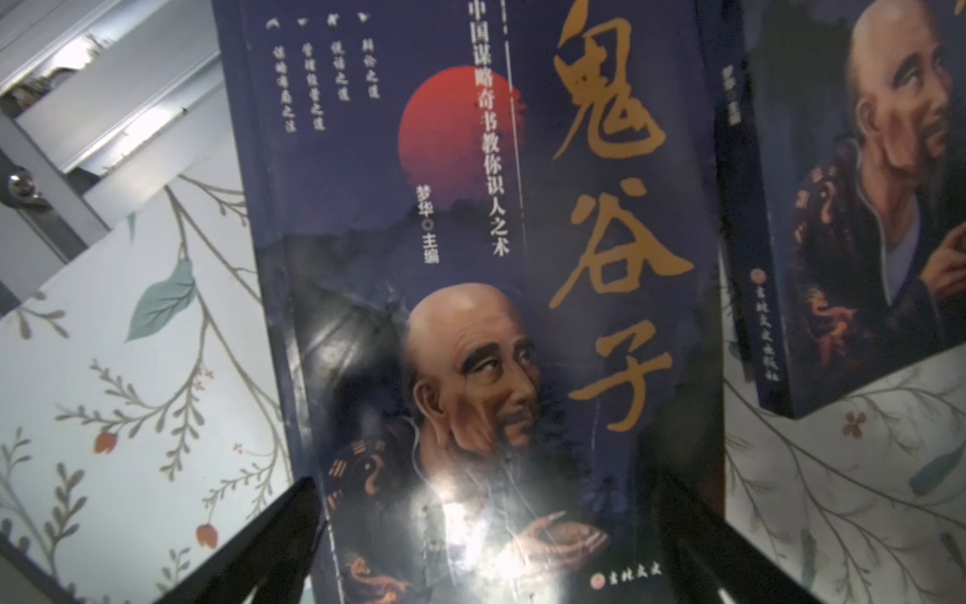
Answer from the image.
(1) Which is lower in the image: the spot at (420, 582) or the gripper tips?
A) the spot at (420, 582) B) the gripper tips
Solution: A
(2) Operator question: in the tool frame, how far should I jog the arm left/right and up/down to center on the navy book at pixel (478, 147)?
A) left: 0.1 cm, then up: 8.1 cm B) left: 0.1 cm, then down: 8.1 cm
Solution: A
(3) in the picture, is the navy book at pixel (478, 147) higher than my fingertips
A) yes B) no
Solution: A
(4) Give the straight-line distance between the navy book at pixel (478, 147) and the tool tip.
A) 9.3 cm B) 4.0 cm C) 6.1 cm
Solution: A
